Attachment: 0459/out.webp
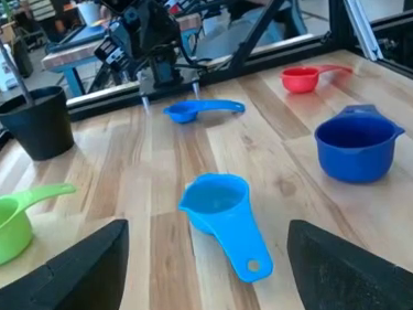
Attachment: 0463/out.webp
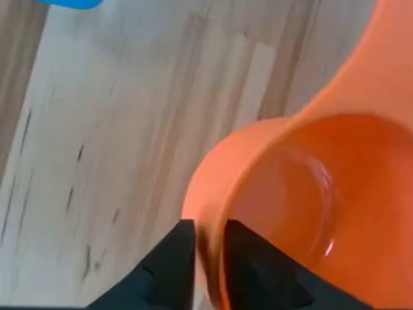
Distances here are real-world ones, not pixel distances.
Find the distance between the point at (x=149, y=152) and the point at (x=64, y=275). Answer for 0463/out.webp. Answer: 0.057m
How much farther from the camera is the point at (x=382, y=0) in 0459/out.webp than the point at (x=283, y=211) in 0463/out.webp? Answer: 3.434m
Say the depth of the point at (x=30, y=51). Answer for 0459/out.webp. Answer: 4.416m
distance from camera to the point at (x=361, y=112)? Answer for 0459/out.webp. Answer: 0.405m
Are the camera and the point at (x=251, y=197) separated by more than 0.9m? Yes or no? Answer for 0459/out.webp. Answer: no
